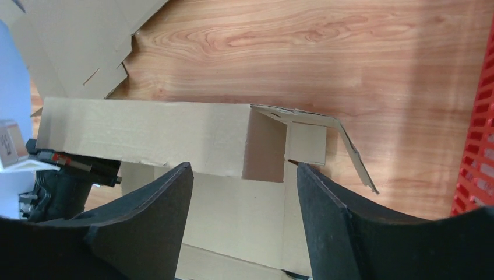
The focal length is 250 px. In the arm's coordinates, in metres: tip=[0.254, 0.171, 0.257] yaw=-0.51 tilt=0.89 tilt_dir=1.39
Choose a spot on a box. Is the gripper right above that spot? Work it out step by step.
Box: at (239, 140)
Spot straight below the gripper: (281, 151)
Error right in the image: about -0.017 m
Error up in the image: about 0.014 m
Image right, in the arm's axes = (cos(yaw), sin(yaw)) = (cos(-0.51), sin(-0.51)) = (0.873, -0.488)
Image up, in the arm's axes = (-sin(yaw), cos(yaw)) = (0.488, 0.873)
Move = error right * image right + error up * image up = -0.017 * (0.873, -0.488) + 0.014 * (0.488, 0.873) = (-0.008, 0.021) m
Goal = tip + move = (0.254, 0.171) + (-0.008, 0.021) = (0.246, 0.192) m
Distance to move = sqrt((-0.008)^2 + 0.021^2) = 0.022 m
Lined up (within 0.02 m)? 0.022 >= 0.02, so no
